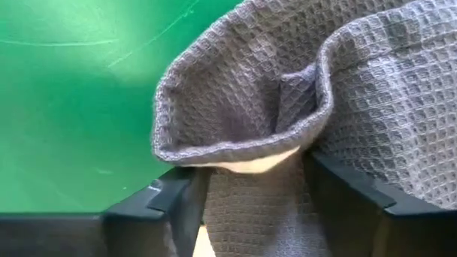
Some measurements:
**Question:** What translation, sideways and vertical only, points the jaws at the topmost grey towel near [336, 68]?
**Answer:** Move 2.6 cm to the right and 4.2 cm up.

